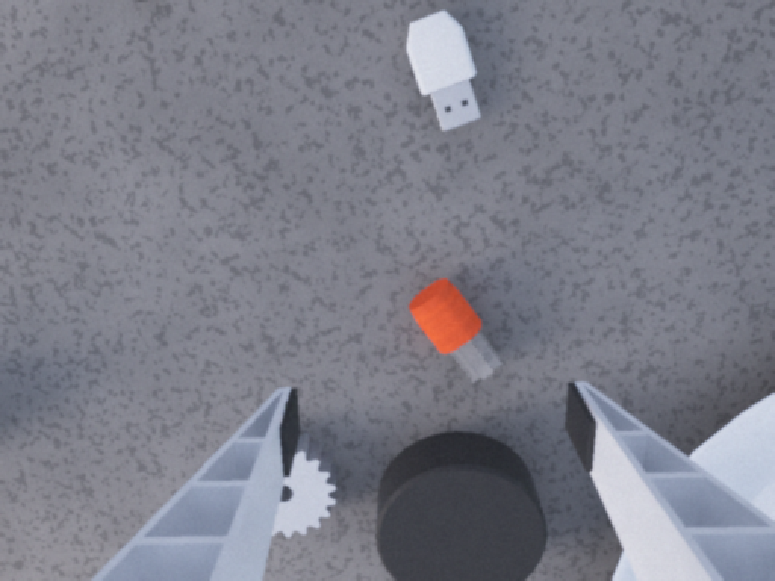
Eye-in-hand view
(1) Where's the gear relative to the claw, left or right?
Solution: The answer is left.
(2) how far up or down should you move the gripper, in its own frame, to line up on the cylinder?
Solution: Shift 5.5 cm down to line up.
(3) Calculate the end-effector-frame translation, excluding approach, that aligns the gripper with the plug at 444,68.
Solution: Just 0.4 cm right and 8.8 cm up.
(4) Lateral shift needed to align the end effector with the plug at 454,329?
Solution: Roughly 0.9 cm right.
(5) Along the hand's up/down axis, how far is pixel 566,96 from the gripper's pointing line?
Solution: About 8.0 cm up.
